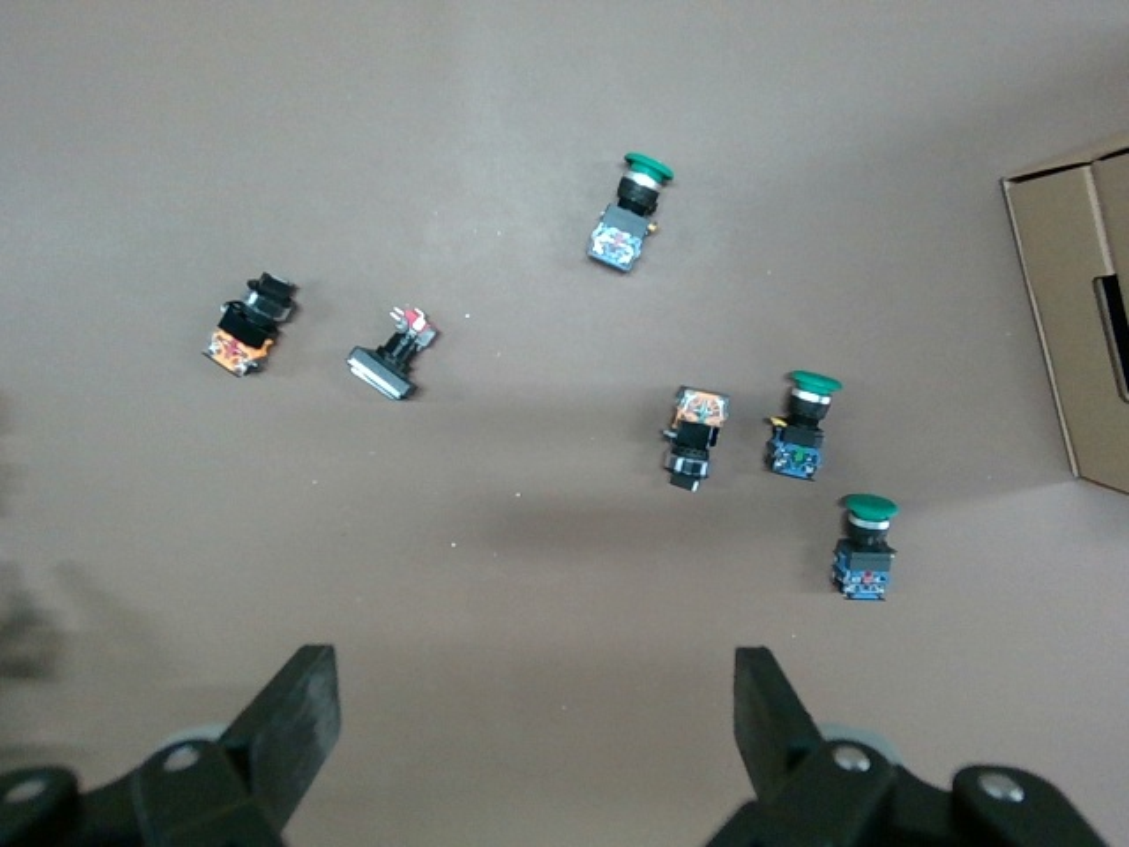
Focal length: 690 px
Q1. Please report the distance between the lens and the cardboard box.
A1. ~44.7 centimeters.

